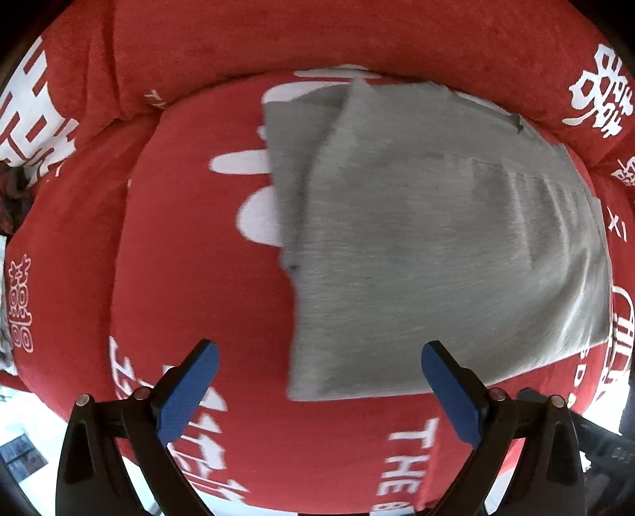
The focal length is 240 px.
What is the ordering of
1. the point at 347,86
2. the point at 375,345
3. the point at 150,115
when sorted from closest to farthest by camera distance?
the point at 375,345, the point at 347,86, the point at 150,115

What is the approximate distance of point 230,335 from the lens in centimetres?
17.8

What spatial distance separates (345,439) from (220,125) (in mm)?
319

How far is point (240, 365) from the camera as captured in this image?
17.5cm

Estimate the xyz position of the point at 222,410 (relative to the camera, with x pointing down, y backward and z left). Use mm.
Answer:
(118, -172, 81)

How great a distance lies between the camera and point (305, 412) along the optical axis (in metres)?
0.169

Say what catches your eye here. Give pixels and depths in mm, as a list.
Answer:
- red bedding (199, 278): 185 mm

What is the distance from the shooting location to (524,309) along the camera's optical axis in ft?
0.503

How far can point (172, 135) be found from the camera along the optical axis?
0.217 metres

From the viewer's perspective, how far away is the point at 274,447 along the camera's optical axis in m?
0.168

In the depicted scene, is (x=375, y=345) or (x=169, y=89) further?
(x=169, y=89)

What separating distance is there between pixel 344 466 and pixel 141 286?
252mm

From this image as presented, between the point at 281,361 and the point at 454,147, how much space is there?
0.236 m

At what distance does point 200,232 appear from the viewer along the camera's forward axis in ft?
0.626

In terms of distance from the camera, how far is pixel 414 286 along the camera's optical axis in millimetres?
158

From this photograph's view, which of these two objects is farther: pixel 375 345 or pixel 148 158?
pixel 148 158

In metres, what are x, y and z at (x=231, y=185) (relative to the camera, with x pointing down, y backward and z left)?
(-0.074, -0.195, 0.075)

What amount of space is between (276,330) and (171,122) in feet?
0.917
